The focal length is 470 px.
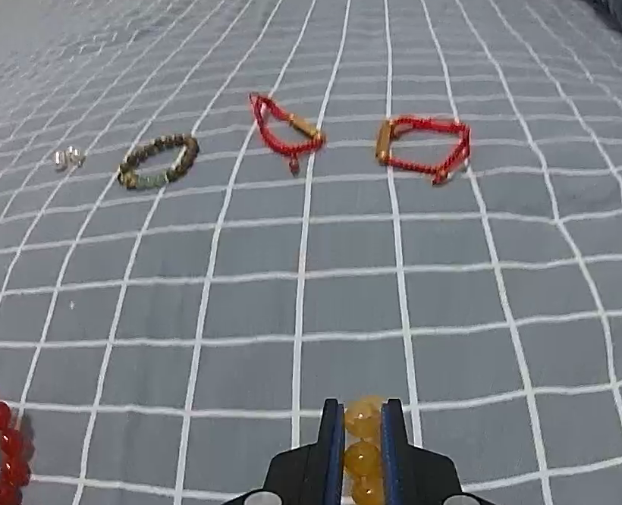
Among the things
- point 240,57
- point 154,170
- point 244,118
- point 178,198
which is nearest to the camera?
point 178,198

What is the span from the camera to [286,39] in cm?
49.3

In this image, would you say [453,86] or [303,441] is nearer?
[303,441]

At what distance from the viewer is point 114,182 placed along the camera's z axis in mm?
317

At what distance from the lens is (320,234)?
25.2cm

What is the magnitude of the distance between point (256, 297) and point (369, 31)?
0.382 meters

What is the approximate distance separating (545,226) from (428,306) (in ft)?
0.295

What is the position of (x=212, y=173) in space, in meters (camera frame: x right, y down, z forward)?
(-0.066, -0.053, 0.305)

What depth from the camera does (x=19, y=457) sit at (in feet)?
0.576

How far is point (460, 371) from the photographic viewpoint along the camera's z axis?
18.8 centimetres

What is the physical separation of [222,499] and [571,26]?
63.4cm

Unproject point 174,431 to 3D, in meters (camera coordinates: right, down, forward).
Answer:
(-0.061, 0.075, 0.186)

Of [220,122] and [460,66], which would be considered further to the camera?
[460,66]

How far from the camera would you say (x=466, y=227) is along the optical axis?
0.244 m

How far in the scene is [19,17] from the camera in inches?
33.09

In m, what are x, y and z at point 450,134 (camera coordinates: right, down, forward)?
(0.093, -0.082, 0.304)

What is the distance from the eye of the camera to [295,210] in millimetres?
267

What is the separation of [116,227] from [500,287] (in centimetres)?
22.8

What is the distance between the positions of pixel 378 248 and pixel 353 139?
4.04 inches

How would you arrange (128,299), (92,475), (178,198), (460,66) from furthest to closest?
(460,66)
(178,198)
(128,299)
(92,475)

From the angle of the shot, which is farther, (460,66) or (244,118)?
(460,66)

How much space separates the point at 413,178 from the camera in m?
0.275

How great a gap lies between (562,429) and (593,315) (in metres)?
0.065
